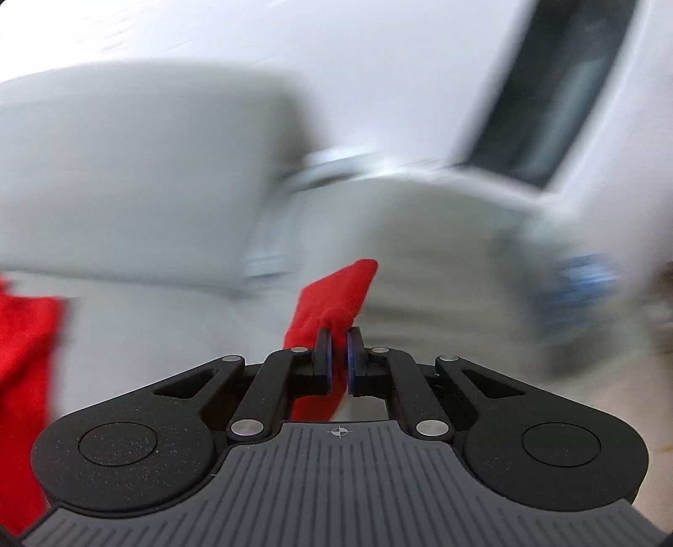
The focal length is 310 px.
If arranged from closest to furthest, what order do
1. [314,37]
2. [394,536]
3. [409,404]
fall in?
[394,536]
[409,404]
[314,37]

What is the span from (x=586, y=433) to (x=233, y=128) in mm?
381

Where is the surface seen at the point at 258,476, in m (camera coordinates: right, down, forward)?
(-0.015, 0.034, 0.045)

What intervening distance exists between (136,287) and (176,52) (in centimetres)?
30.2

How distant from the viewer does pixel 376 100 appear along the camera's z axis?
0.394 metres

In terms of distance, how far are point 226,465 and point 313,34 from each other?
432mm

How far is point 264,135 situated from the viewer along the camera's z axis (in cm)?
34.4

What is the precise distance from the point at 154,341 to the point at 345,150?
0.364 m

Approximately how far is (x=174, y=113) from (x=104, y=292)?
0.222m

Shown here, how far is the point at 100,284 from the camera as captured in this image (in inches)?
11.75

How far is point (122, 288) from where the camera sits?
12.21 inches

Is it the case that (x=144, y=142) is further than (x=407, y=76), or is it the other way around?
(x=407, y=76)

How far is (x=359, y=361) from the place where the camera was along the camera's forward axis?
99 mm

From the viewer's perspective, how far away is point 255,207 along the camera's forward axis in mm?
366

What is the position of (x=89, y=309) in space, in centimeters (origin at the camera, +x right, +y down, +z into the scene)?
(-29.2, 3.3, 27.1)

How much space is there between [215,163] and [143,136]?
0.310 feet

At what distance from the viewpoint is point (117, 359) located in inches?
9.94

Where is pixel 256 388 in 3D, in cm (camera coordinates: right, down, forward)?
(-2.2, 2.7, 7.4)

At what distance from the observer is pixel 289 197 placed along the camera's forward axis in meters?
0.381

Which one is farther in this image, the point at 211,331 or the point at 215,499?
the point at 211,331

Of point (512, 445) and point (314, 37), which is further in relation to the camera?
point (314, 37)

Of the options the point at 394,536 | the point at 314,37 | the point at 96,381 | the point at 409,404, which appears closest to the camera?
the point at 394,536

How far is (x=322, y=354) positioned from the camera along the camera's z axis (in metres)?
0.102
